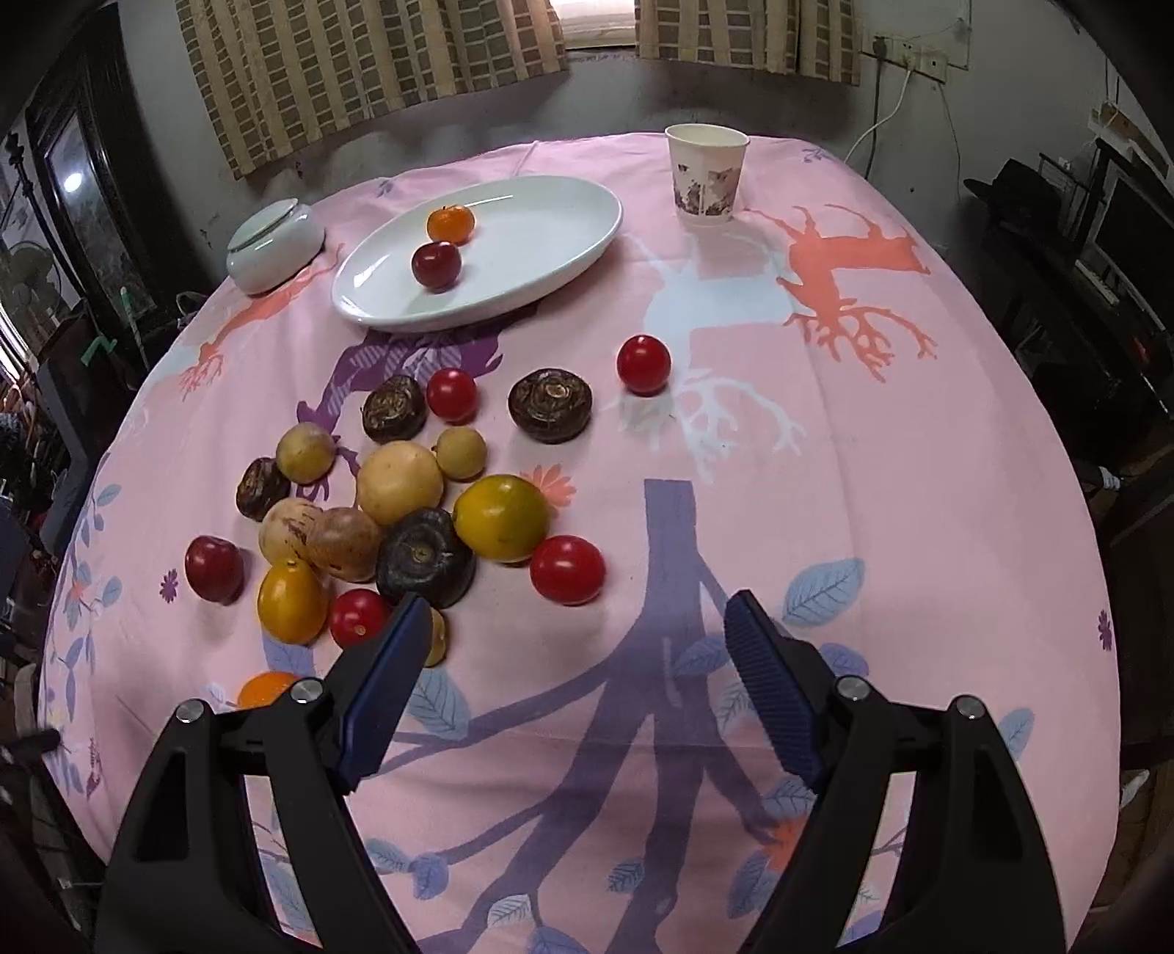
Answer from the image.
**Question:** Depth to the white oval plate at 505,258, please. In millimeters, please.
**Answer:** 344

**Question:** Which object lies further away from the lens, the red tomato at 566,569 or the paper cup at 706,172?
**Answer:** paper cup

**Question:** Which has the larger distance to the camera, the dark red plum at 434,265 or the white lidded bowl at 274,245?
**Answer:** white lidded bowl

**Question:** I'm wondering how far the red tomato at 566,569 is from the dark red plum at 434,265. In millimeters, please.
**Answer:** 261

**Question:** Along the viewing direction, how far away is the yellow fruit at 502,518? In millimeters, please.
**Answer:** 182

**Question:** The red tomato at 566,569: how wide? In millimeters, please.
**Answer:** 32

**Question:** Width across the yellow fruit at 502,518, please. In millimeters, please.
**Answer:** 39

